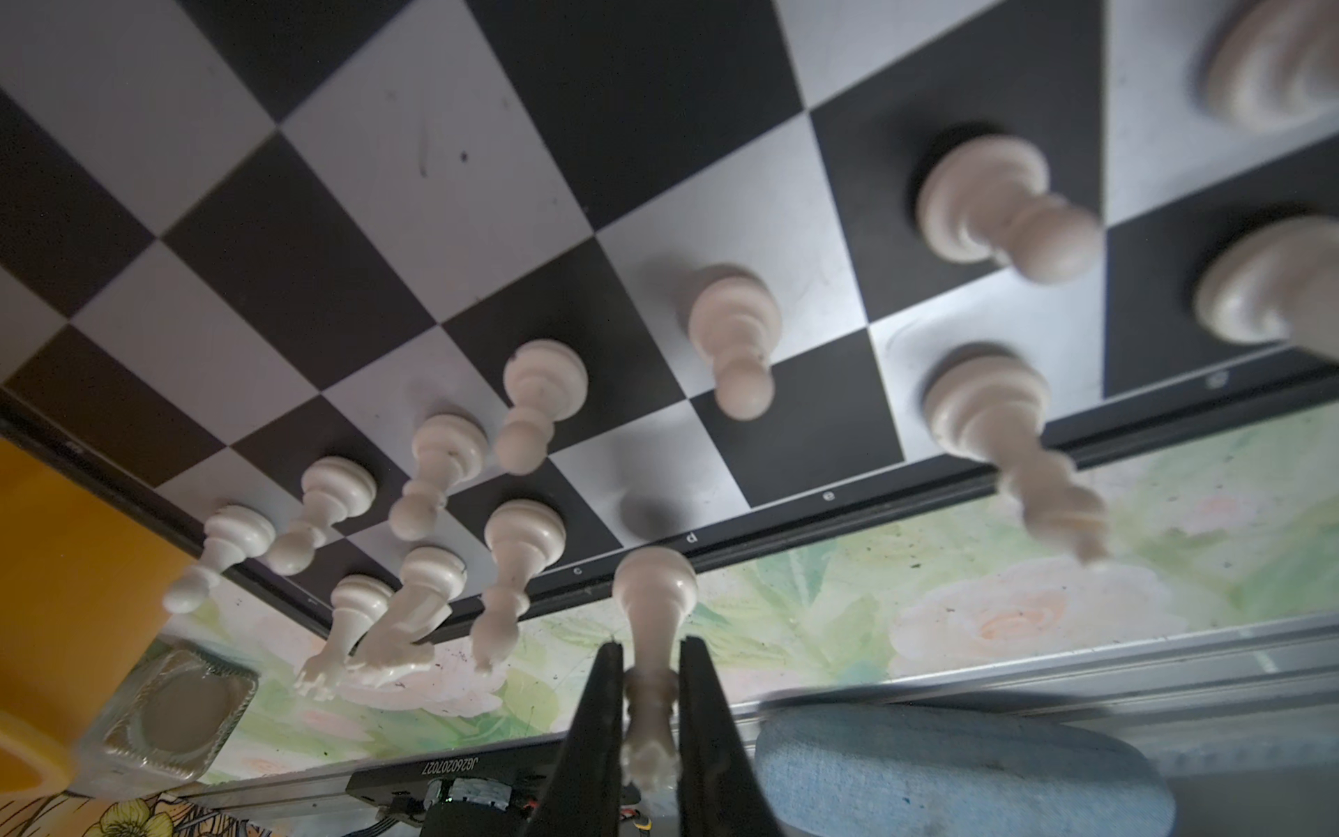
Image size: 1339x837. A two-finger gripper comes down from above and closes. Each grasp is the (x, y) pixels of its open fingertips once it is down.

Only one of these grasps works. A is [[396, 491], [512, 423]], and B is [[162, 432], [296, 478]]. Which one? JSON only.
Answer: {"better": "A", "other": "misses"}

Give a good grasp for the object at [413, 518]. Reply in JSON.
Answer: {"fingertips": [[381, 428], [511, 476]]}

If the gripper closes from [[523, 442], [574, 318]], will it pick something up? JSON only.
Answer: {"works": true}

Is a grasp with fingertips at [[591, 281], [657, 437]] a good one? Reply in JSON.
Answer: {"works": false, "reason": "misses"}

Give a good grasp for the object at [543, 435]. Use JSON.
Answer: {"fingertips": [[467, 270], [615, 476]]}

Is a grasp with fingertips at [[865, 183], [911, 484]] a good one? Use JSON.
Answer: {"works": false, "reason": "slips"}

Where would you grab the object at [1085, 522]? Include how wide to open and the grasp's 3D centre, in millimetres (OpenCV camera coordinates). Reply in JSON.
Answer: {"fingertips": [[956, 285], [1004, 527]], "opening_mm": 58, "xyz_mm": [60, 4, 85]}

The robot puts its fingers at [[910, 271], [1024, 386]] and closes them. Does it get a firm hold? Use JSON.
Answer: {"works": false, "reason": "slips"}

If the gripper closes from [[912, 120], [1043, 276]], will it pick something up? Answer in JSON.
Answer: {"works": true}

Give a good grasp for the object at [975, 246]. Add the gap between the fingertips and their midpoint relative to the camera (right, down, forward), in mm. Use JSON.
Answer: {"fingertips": [[866, 301], [1135, 90]], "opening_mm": 37, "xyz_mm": [47, -26, 67]}

